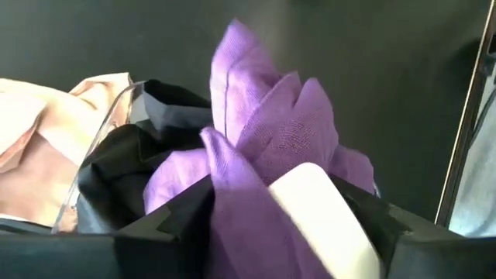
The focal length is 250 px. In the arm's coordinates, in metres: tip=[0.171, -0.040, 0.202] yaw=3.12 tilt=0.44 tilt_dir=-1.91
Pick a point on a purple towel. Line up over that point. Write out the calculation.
Purple towel: pixel (267, 128)
Spot straight below the gripper: (273, 185)
Offset right in the image ~ -0.004 m
Offset up in the image ~ 0.025 m
Image right, in the arm's axes = (cos(yaw), sin(yaw)) = (cos(3.12), sin(3.12)) = (-1.000, 0.022)
Image up, in the arm's axes = (-sin(yaw), cos(yaw)) = (-0.022, -1.000)
Move = offset right * image right + offset up * image up = -0.004 * (-1.000, 0.022) + 0.025 * (-0.022, -1.000) = (0.003, -0.025) m
Goal = tip + move = (0.171, -0.040) + (0.003, -0.025) = (0.174, -0.065) m
Distance to move = sqrt(0.003**2 + (-0.025)**2) = 0.025 m
Already lined up (within 0.02 m)? 0.025 >= 0.02, so no
